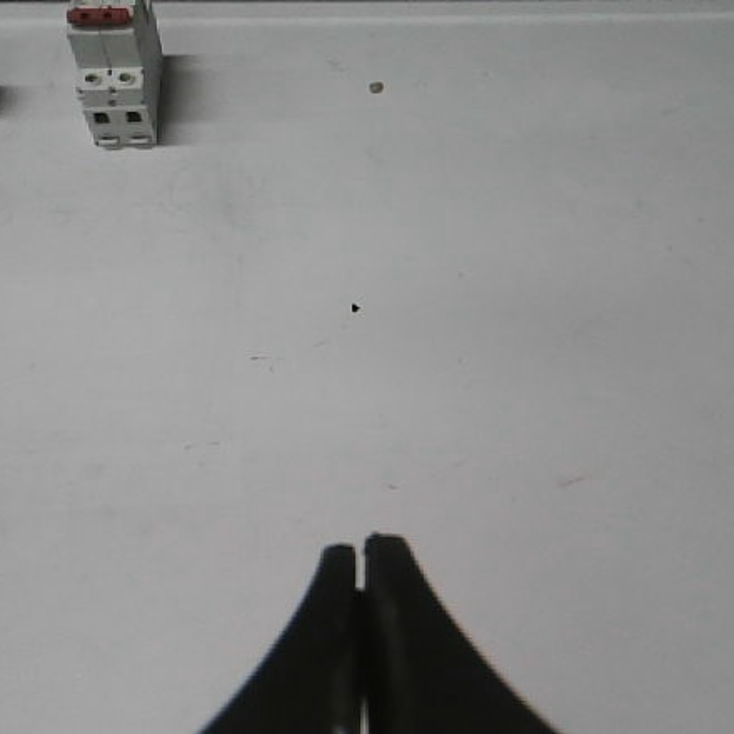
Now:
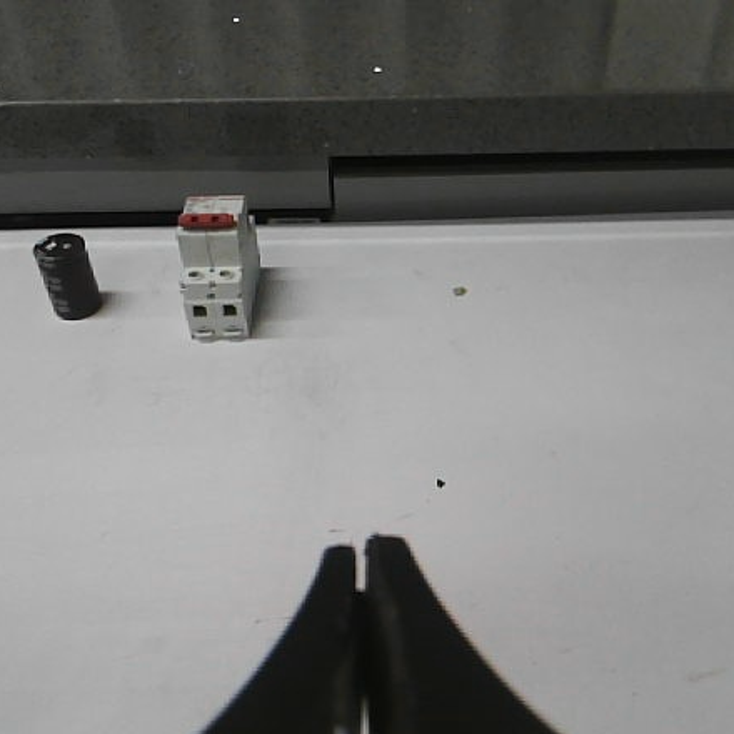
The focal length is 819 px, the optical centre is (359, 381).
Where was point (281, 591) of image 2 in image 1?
[208, 418]
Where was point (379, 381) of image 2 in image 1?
[294, 196]
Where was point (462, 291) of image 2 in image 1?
[379, 87]
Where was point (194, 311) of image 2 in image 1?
[95, 118]
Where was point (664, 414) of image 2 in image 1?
[568, 229]
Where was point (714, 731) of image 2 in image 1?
[579, 527]
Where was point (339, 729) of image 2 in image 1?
on the gripper
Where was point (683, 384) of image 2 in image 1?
[589, 196]
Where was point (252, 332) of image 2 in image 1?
[160, 138]
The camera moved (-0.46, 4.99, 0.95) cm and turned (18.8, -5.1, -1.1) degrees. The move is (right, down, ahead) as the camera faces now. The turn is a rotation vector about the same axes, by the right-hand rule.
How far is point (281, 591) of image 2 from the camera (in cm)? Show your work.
In image 1: (208, 418)
Lens distortion: small
With the camera's turn undone = (208, 418) rotated by (-18.8, 5.1, 1.1) degrees = (272, 697)
Shift in y = 697 - 591 = 106 px
Pixels from centre = 697 - 381 = 316 px
Depth = (focal length * move down - pixels from centre * move ahead) / shift = (819 * 4.99 - 316 * 0.95) / 106 = (4086.81 - 300.2) / 106 = 3786.61 / 106 = 35.7 cm
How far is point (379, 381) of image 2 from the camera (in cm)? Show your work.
In image 1: (294, 196)
Lens distortion: small
With the camera's turn undone = (294, 196) rotated by (-18.8, 5.1, 1.1) degrees = (369, 468)
Shift in y = 468 - 381 = 87 px
Pixels from centre = 468 - 381 = 87 px
Depth = (focal length * move down - pixels from centre * move ahead) / shift = (819 * 4.99 - 87 * 0.95) / 87 = (4086.81 - 82.65) / 87 = 4004.16 / 87 = 46.0 cm
